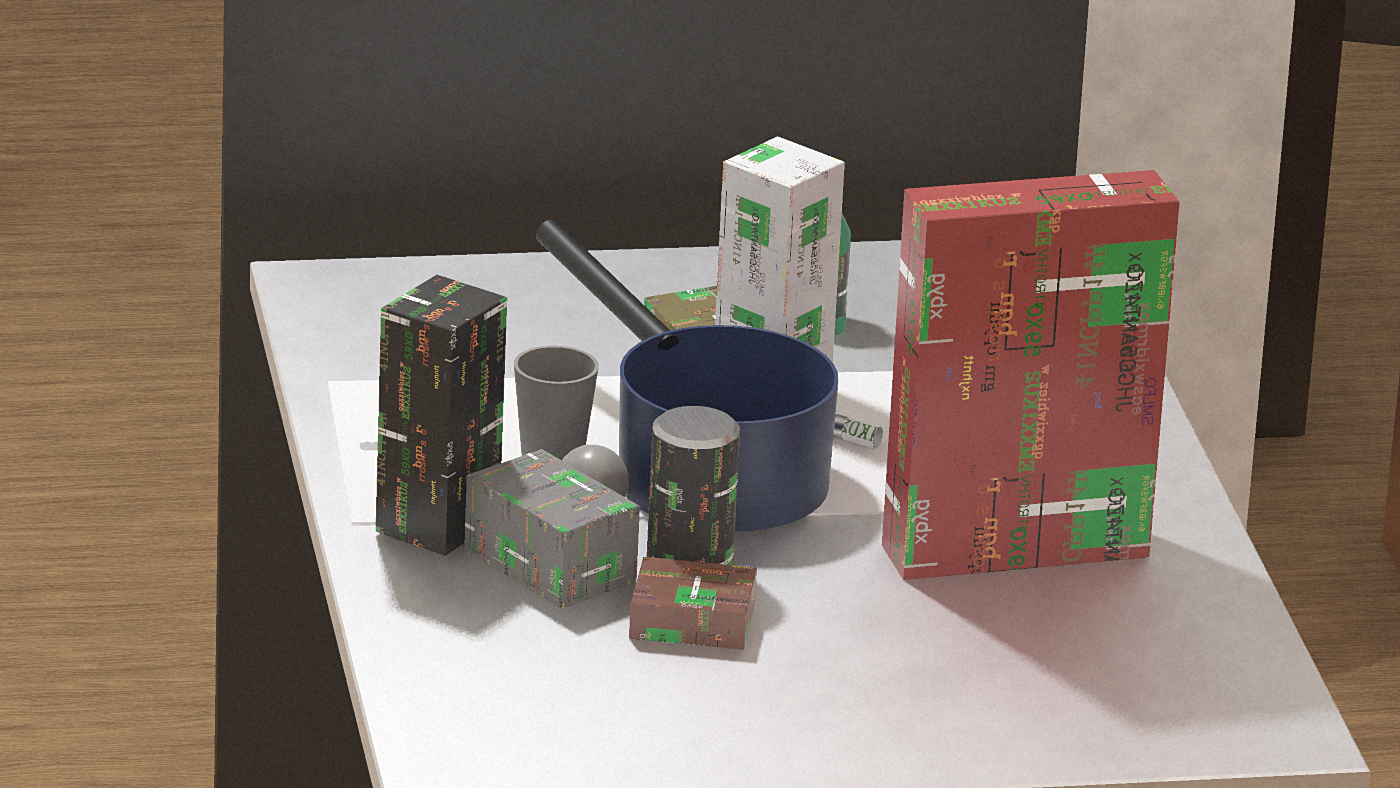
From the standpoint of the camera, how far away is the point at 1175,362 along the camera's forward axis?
6.258 meters

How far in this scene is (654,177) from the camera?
558.3 cm

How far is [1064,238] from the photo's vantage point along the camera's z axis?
4877mm

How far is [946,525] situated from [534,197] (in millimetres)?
743

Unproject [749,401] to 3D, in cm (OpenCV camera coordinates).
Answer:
(3.9, 0.6, 515.8)

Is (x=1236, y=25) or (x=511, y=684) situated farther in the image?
(x=1236, y=25)

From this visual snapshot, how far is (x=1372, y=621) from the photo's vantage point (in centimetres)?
661.5

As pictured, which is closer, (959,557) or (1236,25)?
(959,557)

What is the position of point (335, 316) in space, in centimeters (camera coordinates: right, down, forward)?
(-29.8, -6.3, 534.0)

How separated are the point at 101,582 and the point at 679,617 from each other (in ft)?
5.931

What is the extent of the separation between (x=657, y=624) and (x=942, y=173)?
879 mm

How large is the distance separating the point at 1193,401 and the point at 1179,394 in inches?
0.65

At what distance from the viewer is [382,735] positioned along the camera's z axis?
472.8 cm

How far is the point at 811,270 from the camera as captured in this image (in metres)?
5.174

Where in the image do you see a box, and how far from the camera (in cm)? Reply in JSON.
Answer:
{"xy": [781, 242], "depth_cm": 513.9}

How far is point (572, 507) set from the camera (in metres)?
4.917

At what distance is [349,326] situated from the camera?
532.4 centimetres

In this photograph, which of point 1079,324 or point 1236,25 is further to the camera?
point 1236,25
